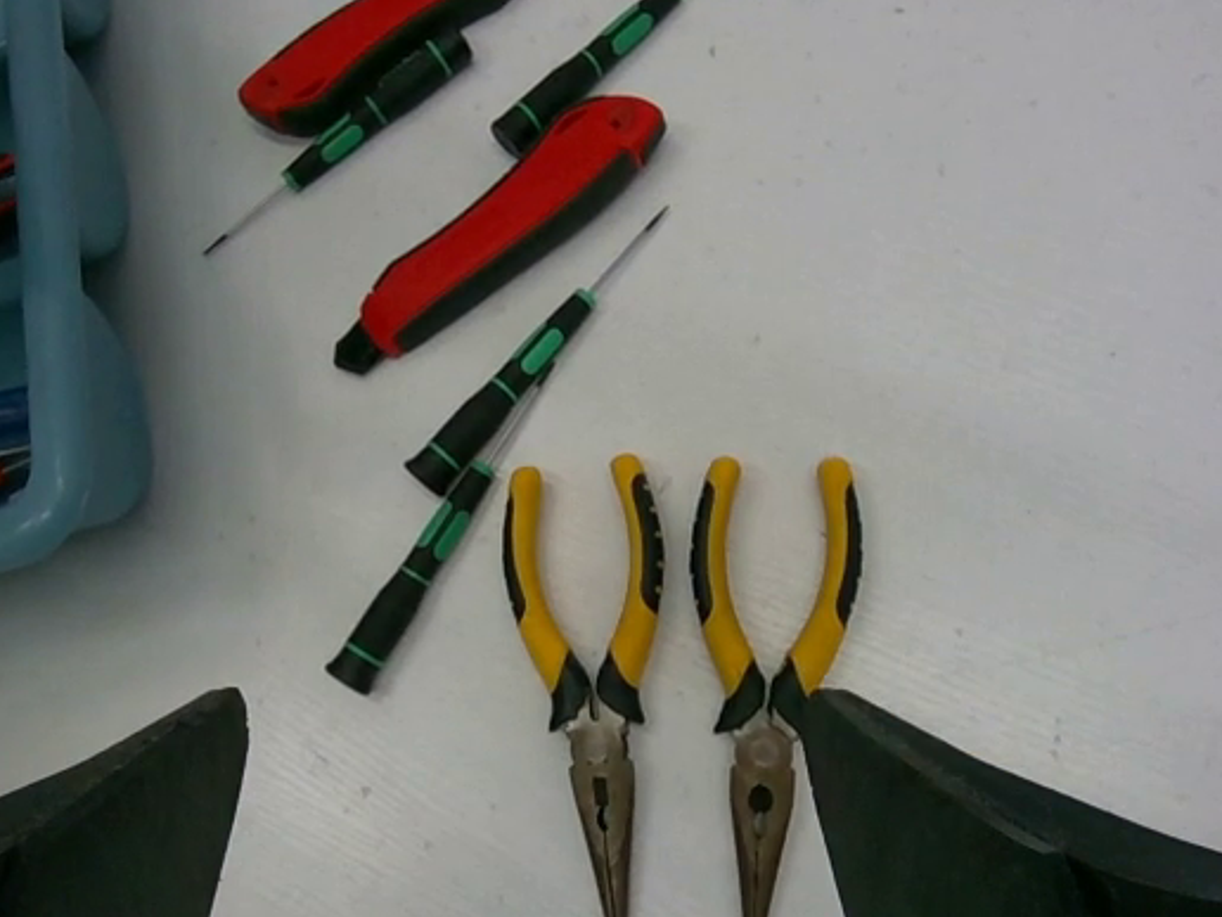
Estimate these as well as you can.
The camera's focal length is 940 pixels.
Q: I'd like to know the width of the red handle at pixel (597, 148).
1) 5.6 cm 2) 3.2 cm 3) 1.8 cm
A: 2) 3.2 cm
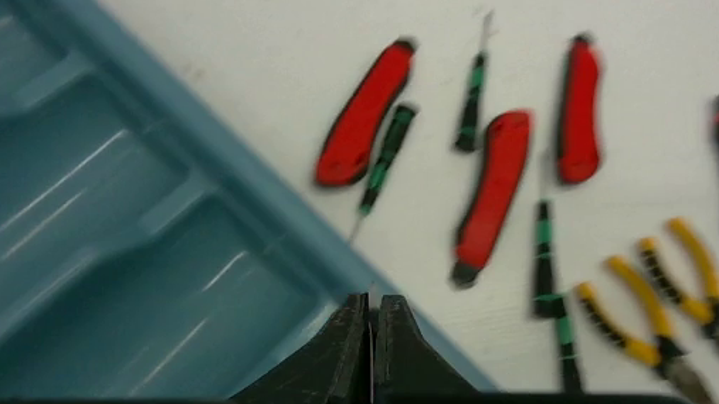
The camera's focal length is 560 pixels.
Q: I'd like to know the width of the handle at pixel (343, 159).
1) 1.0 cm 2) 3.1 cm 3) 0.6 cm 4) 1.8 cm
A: 2) 3.1 cm
